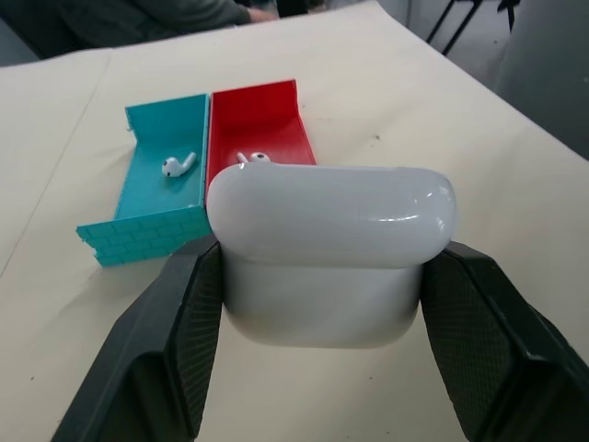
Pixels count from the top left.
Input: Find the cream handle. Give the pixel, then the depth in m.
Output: I don't see the cream handle anywhere in the frame.
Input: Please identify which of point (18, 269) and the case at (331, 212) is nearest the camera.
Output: In the comparison between point (18, 269) and the case at (331, 212), the closer to the camera is the case at (331, 212).
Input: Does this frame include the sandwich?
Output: No
